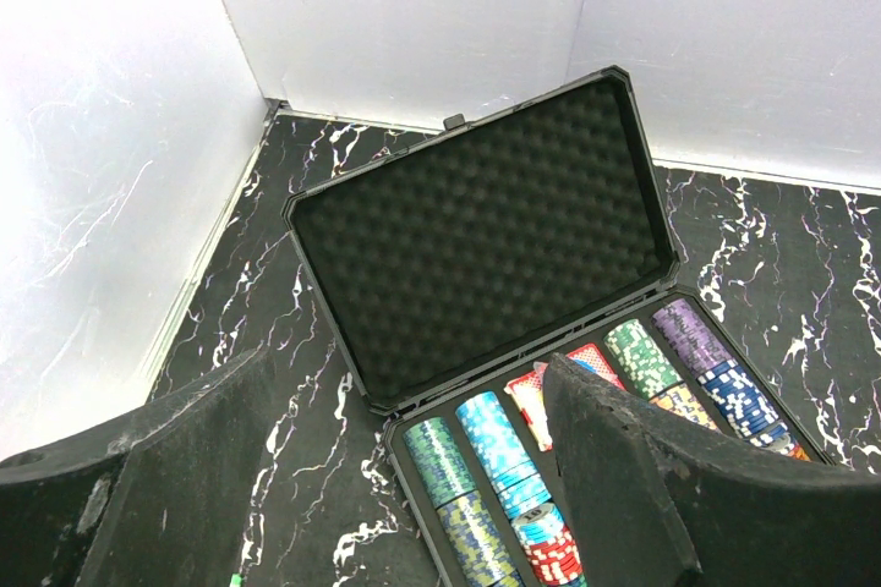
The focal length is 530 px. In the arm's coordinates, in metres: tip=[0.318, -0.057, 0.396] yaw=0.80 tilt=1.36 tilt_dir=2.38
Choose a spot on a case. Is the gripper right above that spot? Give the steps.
Case: pixel (486, 247)
Going straight down, the gripper lands at: (432, 500)
Offset right in the picture: about 0.055 m
Offset up in the picture: about 0.216 m
Picture right, in the arm's axes = (cos(yaw), sin(yaw)) = (cos(0.80), sin(0.80)) = (0.697, 0.717)
Picture up, in the arm's axes = (-sin(yaw), cos(yaw)) = (-0.717, 0.697)
Move = offset right * picture right + offset up * picture up = 0.055 * (0.697, 0.717) + 0.216 * (-0.717, 0.697) = (-0.117, 0.190) m
Goal = tip + move = (0.318, -0.057) + (-0.117, 0.190) = (0.201, 0.133) m
Length of the move = sqrt((-0.117)^2 + 0.190^2) = 0.223 m
Lined up (within 0.02 m)? 0.223 >= 0.02, so no
